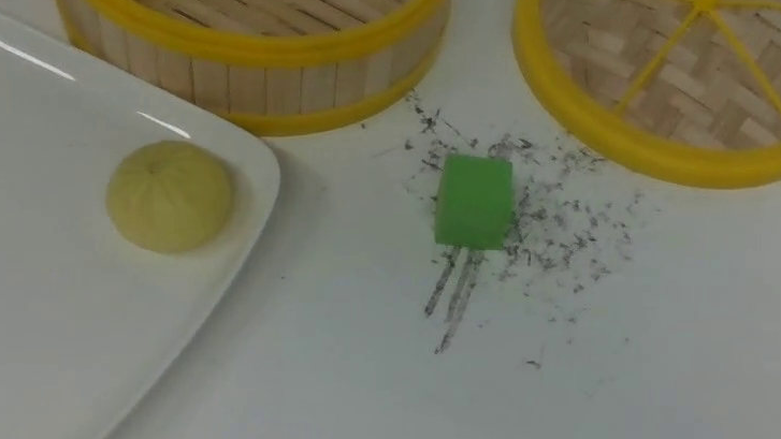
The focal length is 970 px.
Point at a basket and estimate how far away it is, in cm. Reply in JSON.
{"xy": [252, 41], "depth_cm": 47.5}
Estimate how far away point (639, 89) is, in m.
0.564
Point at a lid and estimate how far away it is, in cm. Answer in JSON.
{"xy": [682, 48], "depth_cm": 57.6}
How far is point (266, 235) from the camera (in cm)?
49.3
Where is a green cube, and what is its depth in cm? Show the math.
Location: (477, 177)
Opposite edges: (470, 248), (480, 158)
Size in the image = √((480 - 470)² + (248 - 158)²) = 91 px
Physical size ≈ 4.7 cm
Distance from the camera = focal length · physical size / size in the image = 970 · 4.7 / 91 = 50.1 cm
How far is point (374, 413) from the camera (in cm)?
45.0
